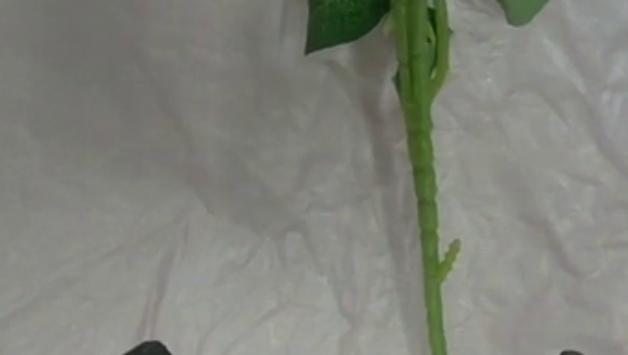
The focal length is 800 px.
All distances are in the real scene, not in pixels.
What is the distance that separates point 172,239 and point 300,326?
0.046 meters

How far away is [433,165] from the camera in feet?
0.713

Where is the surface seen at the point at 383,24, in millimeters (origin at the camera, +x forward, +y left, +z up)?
(221, -19, 41)

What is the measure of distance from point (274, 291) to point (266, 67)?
0.206 ft

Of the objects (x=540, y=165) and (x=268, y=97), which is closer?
(x=268, y=97)

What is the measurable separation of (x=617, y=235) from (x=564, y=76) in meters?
0.055

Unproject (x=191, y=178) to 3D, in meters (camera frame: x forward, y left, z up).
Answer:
(0.218, 0.032, -0.001)

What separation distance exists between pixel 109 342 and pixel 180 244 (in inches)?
1.35

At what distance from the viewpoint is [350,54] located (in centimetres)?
22.1

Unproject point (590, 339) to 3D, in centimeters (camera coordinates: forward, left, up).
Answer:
(25.6, -9.2, -5.4)

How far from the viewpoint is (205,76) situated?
214 mm

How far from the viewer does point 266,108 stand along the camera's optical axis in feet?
0.720

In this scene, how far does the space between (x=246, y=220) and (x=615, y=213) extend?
0.382 ft

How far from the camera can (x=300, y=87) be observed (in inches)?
8.67

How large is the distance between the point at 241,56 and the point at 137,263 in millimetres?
62

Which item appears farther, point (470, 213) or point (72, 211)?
point (470, 213)

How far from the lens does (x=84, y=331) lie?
22.0cm

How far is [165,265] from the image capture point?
0.725 feet

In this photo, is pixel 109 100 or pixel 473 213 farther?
pixel 473 213

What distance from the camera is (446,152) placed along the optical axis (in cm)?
23.2

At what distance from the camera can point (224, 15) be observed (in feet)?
0.696
